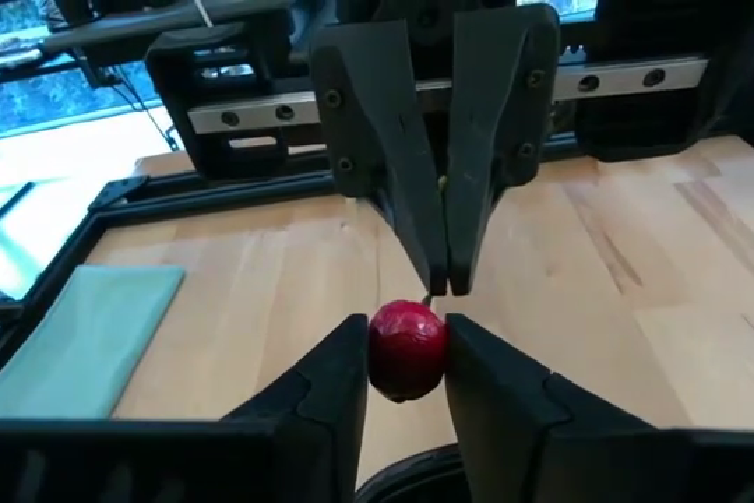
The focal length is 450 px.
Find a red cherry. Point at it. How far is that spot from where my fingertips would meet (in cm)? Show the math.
Where the fingertips would meet: pixel (409, 335), depth ≈ 11.0 cm
Red cherry: pixel (408, 330), depth ≈ 9.7 cm
Forward = object depth - fingertip depth = 9.7 - 11.0 = -1.3 cm
Right of the fingertips ≈ -0.1 cm
Down from the fingertips ≈ -0.3 cm
Distance = √(forward² + right² + down²) = √((-1.3)² + (-0.1)² + (-0.3)²) = 1.3 cm
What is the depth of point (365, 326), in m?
0.096
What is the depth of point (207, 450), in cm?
3.4
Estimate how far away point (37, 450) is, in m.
0.035
